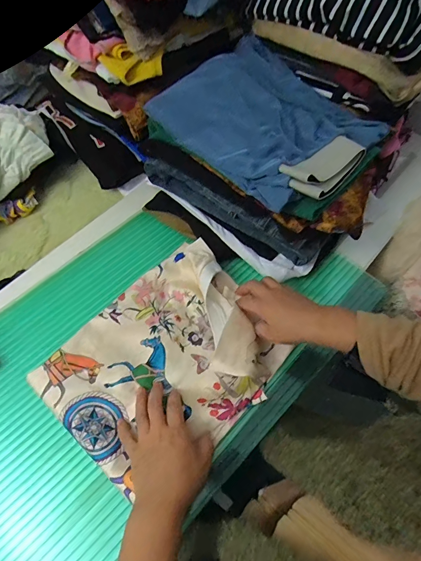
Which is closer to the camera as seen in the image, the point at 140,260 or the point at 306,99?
the point at 306,99

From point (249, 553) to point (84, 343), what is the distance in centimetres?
33.5

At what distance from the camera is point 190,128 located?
20.34 inches

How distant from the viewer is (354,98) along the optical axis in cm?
52.7

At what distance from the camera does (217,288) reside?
0.549m

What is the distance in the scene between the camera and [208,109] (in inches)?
20.98

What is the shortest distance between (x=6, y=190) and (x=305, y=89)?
1.802 feet

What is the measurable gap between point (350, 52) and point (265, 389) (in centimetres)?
47.7

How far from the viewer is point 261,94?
547 mm

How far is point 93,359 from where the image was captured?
0.490 m

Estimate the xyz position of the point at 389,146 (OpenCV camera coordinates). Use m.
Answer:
(0.286, -0.214, 0.557)

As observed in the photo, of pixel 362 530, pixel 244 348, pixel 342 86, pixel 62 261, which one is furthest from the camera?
pixel 62 261

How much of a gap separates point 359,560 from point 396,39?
1.812 ft

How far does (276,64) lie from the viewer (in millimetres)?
544

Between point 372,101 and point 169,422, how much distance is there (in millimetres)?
528

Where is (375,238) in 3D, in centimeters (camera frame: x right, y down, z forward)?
(30.9, -7.9, 65.2)

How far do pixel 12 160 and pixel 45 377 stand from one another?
40.3cm

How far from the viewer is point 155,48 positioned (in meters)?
0.522

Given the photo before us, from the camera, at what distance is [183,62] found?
55.6 centimetres

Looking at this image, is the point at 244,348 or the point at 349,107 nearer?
the point at 244,348

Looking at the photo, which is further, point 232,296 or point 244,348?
point 232,296

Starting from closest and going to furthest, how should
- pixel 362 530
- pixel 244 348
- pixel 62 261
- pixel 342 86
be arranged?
1. pixel 362 530
2. pixel 244 348
3. pixel 342 86
4. pixel 62 261

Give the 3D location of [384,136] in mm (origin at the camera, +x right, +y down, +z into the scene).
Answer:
(262, -217, 525)
